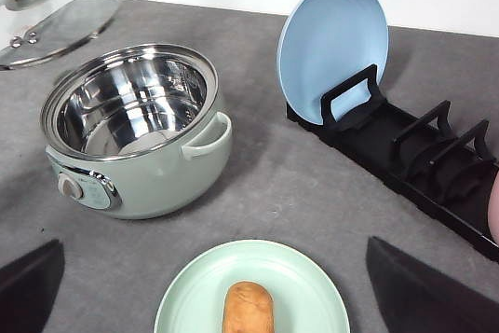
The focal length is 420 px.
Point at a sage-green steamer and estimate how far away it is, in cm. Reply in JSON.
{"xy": [162, 172], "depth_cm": 50.0}
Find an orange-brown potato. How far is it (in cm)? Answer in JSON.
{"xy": [247, 325], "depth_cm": 40.5}
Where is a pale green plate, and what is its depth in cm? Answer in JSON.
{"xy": [197, 310], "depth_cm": 47.1}
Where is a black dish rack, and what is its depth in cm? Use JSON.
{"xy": [413, 153], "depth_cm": 56.3}
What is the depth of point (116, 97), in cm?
62.6
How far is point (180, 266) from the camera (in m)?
0.52
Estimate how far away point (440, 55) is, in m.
0.72
